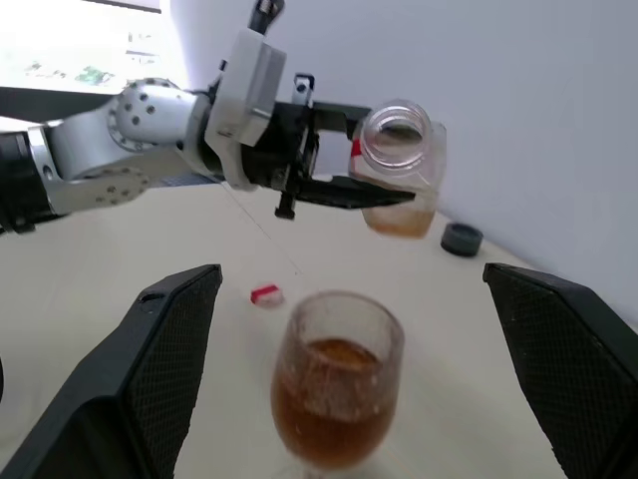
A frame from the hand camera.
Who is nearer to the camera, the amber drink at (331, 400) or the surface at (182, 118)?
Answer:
amber drink at (331, 400)
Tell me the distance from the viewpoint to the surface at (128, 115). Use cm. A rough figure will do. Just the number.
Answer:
26
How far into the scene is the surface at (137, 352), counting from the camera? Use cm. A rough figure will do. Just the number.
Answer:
6
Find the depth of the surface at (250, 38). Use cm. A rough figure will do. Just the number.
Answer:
20
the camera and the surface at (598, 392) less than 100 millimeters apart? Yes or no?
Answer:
Yes
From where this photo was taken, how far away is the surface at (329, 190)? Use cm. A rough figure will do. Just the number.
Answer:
26
